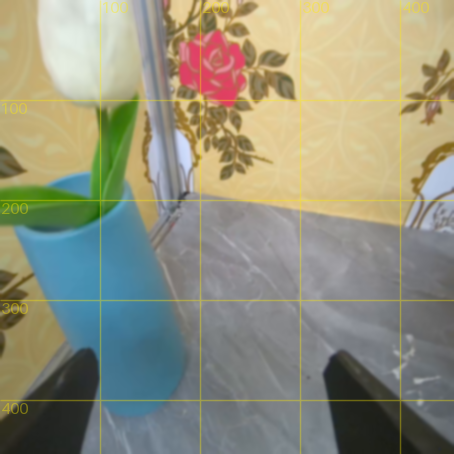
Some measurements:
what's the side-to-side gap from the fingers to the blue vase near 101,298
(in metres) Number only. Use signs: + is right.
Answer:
-0.069
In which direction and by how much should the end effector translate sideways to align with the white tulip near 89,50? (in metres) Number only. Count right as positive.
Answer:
-0.036
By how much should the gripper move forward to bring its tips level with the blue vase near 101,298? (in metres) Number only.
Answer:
0.065
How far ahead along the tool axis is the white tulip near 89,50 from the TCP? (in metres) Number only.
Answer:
0.028
